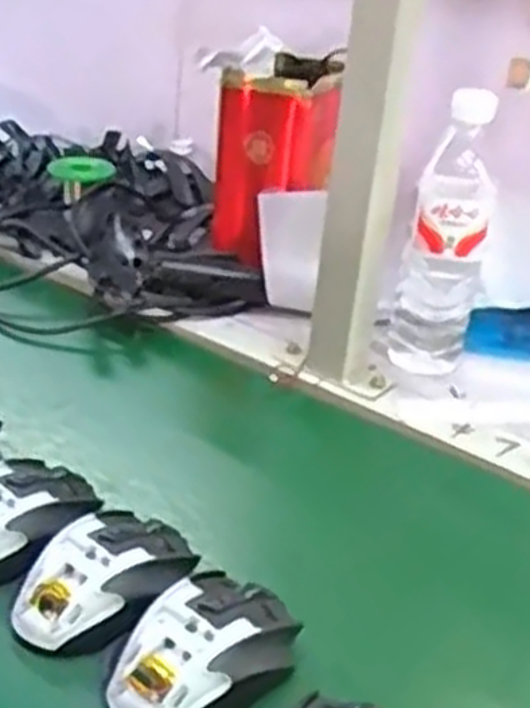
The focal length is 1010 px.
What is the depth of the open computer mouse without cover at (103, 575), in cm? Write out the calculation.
Endpoints: (22, 643), (160, 521)
Real size ≈ 10.6 cm
Size in the image = √((160 - 22)² + (643 - 521)²) = 184 px
Distance = focal length × real size / size in the image = 1010 × 10.6 / 184 = 58.2 cm
